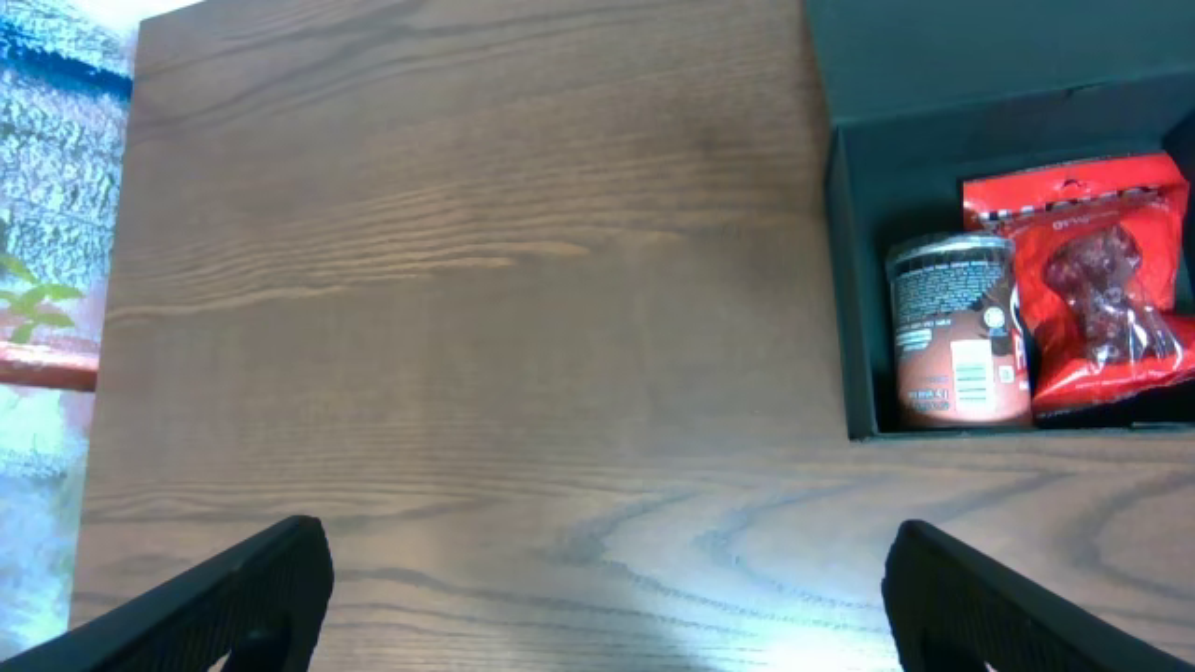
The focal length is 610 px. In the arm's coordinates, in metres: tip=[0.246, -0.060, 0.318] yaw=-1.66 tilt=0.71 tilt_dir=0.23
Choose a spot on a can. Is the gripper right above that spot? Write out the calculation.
Can: at (956, 333)
Going straight down, the gripper lands at: (726, 484)
Gap right in the picture: about 0.127 m
Gap up in the picture: about 0.082 m
Picture right, in the arm's axes = (cos(yaw), sin(yaw)) = (cos(-1.66), sin(-1.66)) = (-0.089, -0.996)
Picture up, in the arm's axes = (-sin(yaw), cos(yaw)) = (0.996, -0.089)
Move = gap right * picture right + gap up * picture up = 0.127 * (-0.089, -0.996) + 0.082 * (0.996, -0.089) = (0.070, -0.134) m
Goal = tip + move = (0.246, -0.060) + (0.070, -0.134) = (0.316, -0.194) m
Length of the move = sqrt(0.070^2 + (-0.134)^2) = 0.151 m
Lined up (within 0.02 m)? 0.151 >= 0.02, so no
